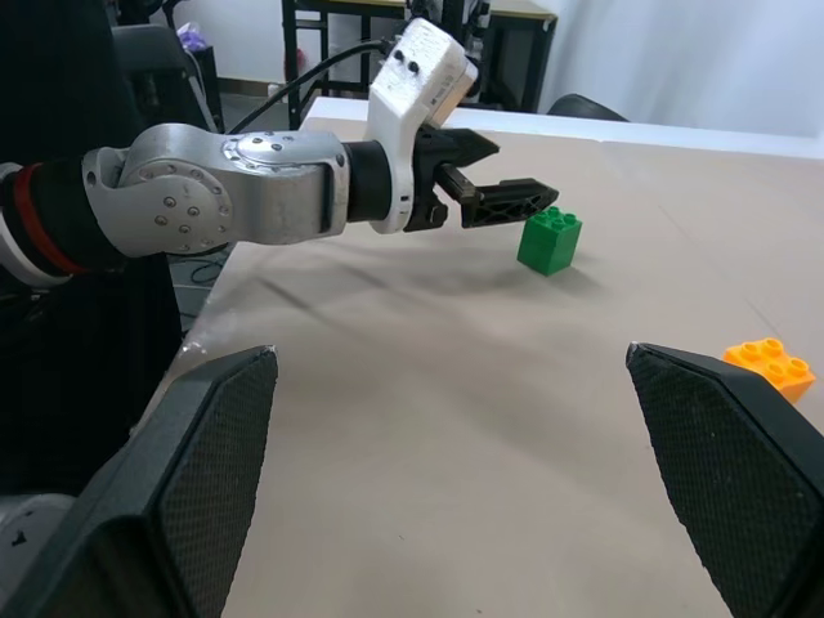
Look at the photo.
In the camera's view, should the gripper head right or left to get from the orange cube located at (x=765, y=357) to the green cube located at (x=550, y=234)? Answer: Left.
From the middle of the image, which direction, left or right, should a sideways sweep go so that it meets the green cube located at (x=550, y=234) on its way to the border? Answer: Right.
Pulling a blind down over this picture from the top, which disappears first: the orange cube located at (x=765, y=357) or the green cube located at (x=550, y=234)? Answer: The green cube.
